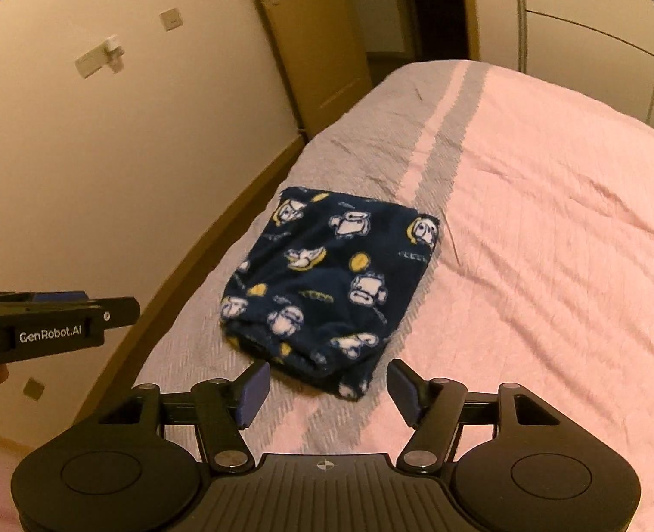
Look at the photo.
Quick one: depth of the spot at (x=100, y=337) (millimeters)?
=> 129 millimeters.
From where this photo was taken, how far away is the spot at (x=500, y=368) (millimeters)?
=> 351 millimeters.
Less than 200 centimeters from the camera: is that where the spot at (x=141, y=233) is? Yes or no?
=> Yes.
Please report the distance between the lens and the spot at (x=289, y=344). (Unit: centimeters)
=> 35.1 centimeters.
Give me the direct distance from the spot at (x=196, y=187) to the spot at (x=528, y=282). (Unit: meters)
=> 1.348 meters.
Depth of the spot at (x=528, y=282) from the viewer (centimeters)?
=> 41.4 centimeters.
